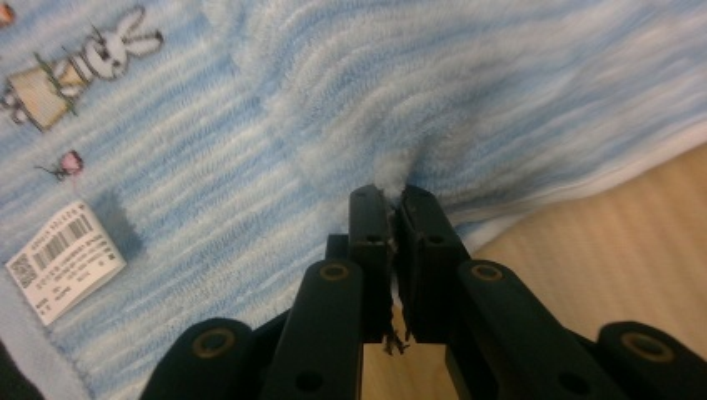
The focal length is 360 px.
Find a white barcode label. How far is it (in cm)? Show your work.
Position in the image: (65, 259)
Endpoints: (22, 291), (104, 230)
Size in pixels = √((104 − 22)² + (291 − 230)²) = 102 px
Real size ≈ 4.1 cm
Depth = focal length × real size / size in pixels = 360 × 4.1 / 102 = 14.5 cm
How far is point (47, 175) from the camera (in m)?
0.144
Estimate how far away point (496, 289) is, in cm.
6.6
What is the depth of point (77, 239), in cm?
14.4
